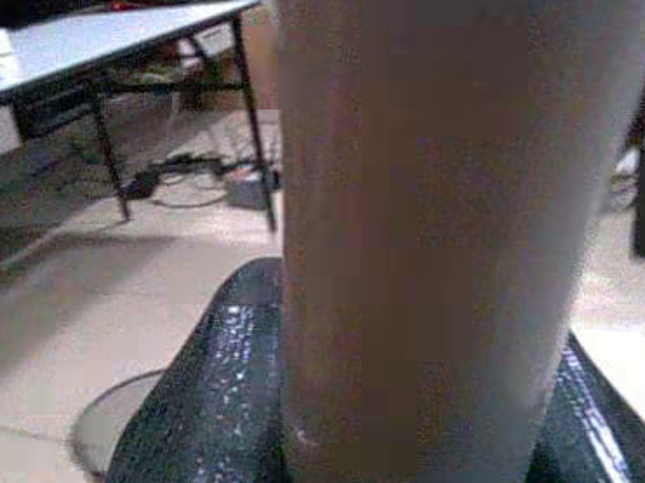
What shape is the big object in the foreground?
Roughly cylindrical, slightly tapered.
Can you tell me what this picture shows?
A large, smooth, brownish-grey cylindrical object fills the foreground between two dark, textured gripper fingers, with a light-topped table on dark legs and some cables on a pale tiled floor behind it.
please estimate depth for the spot located at (447, 153)
Answer in inches.
2.3 inches or so.
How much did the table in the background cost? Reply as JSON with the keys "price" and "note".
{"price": null, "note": "The price of the table can't be told from the photo."}
